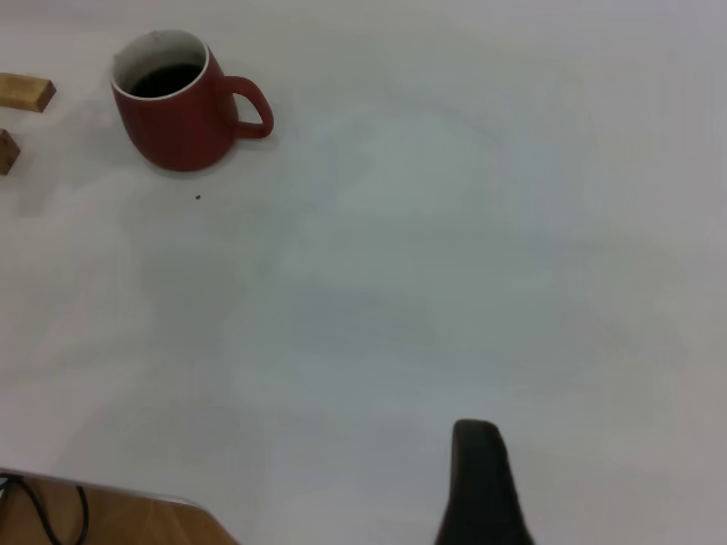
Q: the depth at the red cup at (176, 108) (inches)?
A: 21.1 inches.
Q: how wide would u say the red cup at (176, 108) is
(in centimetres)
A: 9.3 centimetres.
